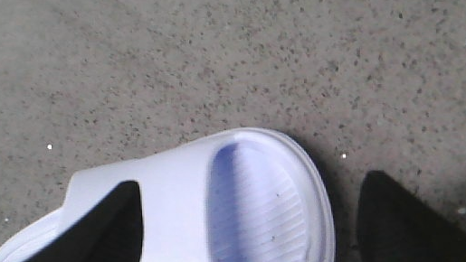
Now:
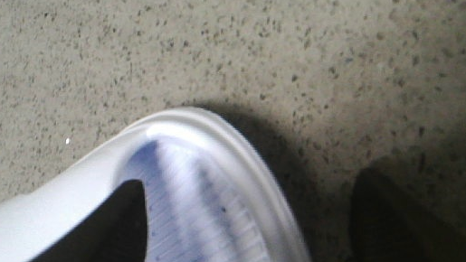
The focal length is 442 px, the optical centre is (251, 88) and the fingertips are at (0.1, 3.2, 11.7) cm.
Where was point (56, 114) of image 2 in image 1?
[148, 120]
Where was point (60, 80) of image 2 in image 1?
[158, 97]
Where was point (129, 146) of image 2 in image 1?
[221, 142]
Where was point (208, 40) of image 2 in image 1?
[284, 91]
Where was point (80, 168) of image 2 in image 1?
[184, 149]
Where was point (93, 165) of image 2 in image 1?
[194, 148]
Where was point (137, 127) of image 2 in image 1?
[228, 133]
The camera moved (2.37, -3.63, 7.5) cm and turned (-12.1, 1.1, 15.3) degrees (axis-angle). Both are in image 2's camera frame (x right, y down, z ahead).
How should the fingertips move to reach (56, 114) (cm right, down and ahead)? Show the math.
Same point in image 1: (148, 120)
Lens distortion: small
Corrected for the turn = (148, 120) rotated by (12.1, -1.1, -15.3) degrees = (139, 55)
Disparity in x = 139 - 56 = 83 px
Pixels from centre = 139 - 251 = -112 px
Depth = (focal length · move right - pixels from centre · move ahead) / disparity = (442 · 2.37 - (-112) · 7.5) / 83 = (1047.54 - (-840)) / 83 = 1887.54 / 83 = 22.7 cm
Right of the camera = (x - centre x) · depth / focal length = (56 - 251) · 22.7 / 442 = -10.0 cm
Down from the camera = (y - centre y) · depth / focal length = (114 - 88) · 22.7 / 442 = 1.3 cm
From the fingertips = (right, down, depth) - fingertips = (-10.0, 1.3, 22.7) - (0.1, 3.2, 11.7) = (-10.1, -1.9, 11.0) cm
Would the fingertips close on that exact spot? no
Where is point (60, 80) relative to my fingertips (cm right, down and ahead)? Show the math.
Same point in image 1: (158, 97)
Lens distortion: small
Corrected for the turn = (158, 97) rotated by (12.1, -1.1, -15.3) degrees = (141, 30)
Disparity in x = 141 - 60 = 81 px
Pixels from centre = 141 - 251 = -110 px
Depth = (focal length · move right - pixels from centre · move ahead) / disparity = (442 · 2.37 - (-110) · 7.5) / 81 = (1047.54 - (-825)) / 81 = 1872.54 / 81 = 23.1 cm
Right of the camera = (x - centre x) · depth / focal length = (60 - 251) · 23.1 / 442 = -10.0 cm
Down from the camera = (y - centre y) · depth / focal length = (80 - 88) · 23.1 / 442 = -0.4 cm
From the fingertips = (right, down, depth) - fingertips = (-10.0, -0.4, 23.1) - (0.1, 3.2, 11.7) = (-10.1, -3.6, 11.4) cm
Would the fingertips close on that exact spot? no
